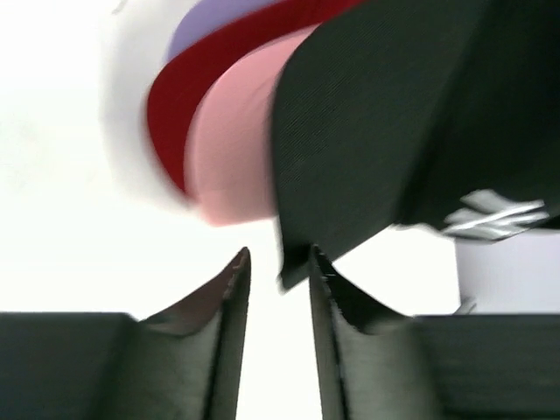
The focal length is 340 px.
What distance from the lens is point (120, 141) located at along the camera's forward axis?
0.796 ft

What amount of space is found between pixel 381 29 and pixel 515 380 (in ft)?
0.418

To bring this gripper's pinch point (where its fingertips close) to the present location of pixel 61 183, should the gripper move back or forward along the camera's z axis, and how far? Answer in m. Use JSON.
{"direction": "forward", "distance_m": 0.068}

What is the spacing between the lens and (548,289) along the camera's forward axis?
644mm

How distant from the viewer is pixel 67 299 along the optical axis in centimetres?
21.9

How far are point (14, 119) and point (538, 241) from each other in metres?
0.794

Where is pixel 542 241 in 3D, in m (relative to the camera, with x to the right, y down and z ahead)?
(0.501, 0.063, 0.634)

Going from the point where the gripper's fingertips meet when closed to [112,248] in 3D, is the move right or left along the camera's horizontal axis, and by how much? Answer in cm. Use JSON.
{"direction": "left", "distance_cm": 11.4}

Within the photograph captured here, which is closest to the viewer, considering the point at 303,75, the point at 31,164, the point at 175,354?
the point at 175,354

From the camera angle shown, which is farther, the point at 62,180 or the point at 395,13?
the point at 62,180

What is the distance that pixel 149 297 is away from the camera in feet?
0.836

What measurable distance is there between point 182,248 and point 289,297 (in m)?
0.134

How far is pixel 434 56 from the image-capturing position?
141 millimetres

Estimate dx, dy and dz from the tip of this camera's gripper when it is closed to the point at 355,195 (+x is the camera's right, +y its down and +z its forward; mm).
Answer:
(36, -23, 4)

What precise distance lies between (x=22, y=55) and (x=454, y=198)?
25.7 centimetres

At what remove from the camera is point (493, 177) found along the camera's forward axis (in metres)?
0.146

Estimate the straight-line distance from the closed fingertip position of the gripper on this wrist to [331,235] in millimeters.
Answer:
27

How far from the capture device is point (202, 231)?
286mm

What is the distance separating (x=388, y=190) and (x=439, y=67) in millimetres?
57

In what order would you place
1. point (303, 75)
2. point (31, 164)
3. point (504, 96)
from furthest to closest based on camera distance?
point (31, 164)
point (504, 96)
point (303, 75)

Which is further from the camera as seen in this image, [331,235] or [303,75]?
[331,235]

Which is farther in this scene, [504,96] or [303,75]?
[504,96]

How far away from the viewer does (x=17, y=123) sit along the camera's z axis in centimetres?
20.4

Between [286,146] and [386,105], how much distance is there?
0.162 feet

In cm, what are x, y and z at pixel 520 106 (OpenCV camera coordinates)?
(10.1, -4.2, 14.0)

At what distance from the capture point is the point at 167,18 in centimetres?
27.0

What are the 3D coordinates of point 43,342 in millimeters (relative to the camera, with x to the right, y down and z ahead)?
(-23, 13, 33)
